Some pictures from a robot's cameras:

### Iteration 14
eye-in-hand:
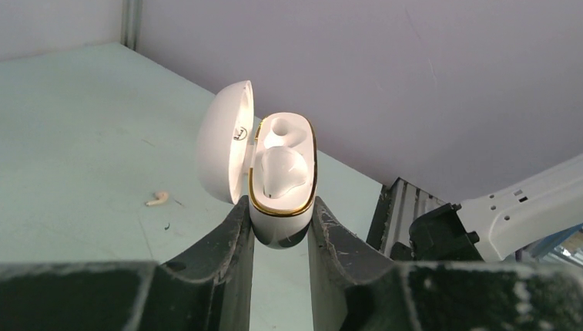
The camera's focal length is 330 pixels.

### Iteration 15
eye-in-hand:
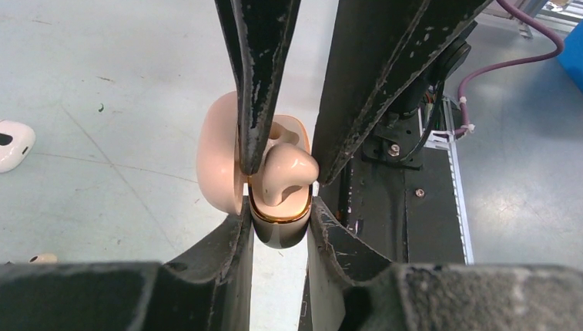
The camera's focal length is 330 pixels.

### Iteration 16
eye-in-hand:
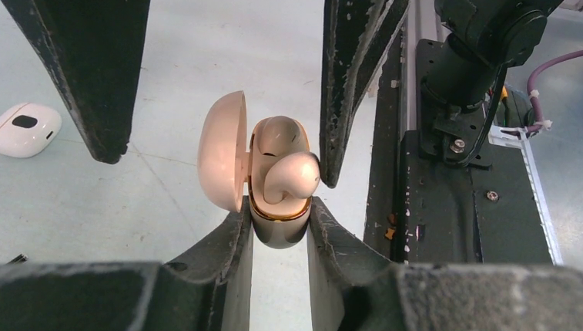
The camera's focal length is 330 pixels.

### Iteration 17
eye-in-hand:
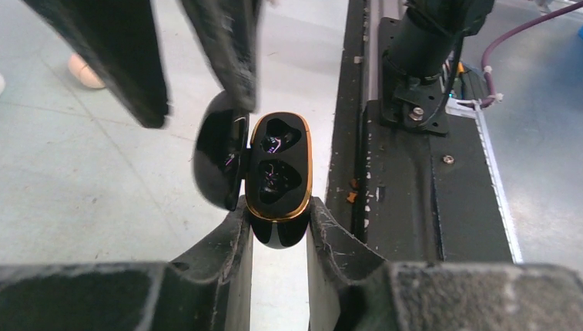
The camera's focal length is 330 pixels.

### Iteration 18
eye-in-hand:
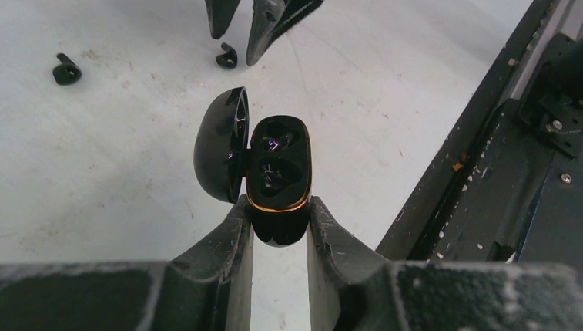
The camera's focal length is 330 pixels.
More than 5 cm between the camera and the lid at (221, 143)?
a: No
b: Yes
b
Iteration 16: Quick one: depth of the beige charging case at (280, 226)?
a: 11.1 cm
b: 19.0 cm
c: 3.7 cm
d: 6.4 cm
a
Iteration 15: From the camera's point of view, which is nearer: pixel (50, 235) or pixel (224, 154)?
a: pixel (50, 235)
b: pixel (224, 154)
b
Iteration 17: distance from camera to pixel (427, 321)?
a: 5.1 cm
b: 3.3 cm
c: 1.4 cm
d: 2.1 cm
b
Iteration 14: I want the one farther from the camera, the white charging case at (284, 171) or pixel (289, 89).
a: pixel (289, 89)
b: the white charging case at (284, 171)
a
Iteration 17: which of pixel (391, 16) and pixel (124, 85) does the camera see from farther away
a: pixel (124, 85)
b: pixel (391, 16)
b
